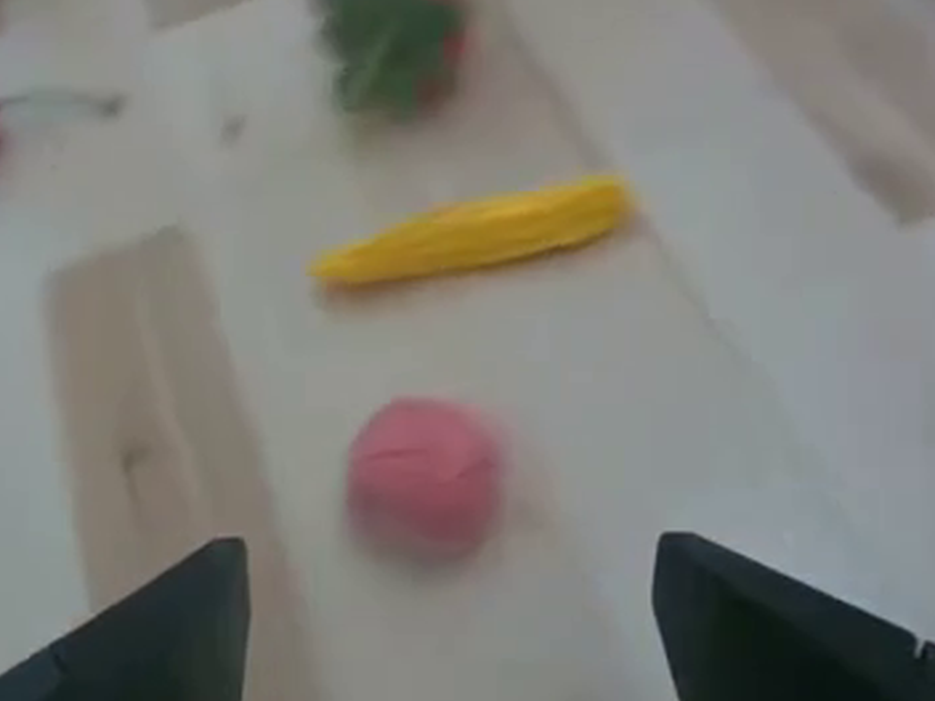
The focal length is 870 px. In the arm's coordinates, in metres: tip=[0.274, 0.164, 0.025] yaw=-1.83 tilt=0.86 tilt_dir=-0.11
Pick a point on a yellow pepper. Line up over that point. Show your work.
Yellow pepper: pixel (476, 232)
Spot straight below the gripper: (479, 649)
Error right in the image ≈ 0.005 m
Error up in the image ≈ 0.084 m
Image right, in the arm's axes = (cos(yaw), sin(yaw)) = (cos(-1.83), sin(-1.83)) = (-0.256, -0.967)
Image up, in the arm's axes = (-sin(yaw), cos(yaw)) = (0.967, -0.256)
Move = error right * image right + error up * image up = 0.005 * (-0.256, -0.967) + 0.084 * (0.967, -0.256) = (0.080, -0.026) m
Target = tip + move = (0.274, 0.164) + (0.080, -0.026) = (0.354, 0.138) m
Distance to move = sqrt(0.080^2 + (-0.026)^2) = 0.084 m
Lined up before the move (within 0.02 m)? 0.084 >= 0.02, so no
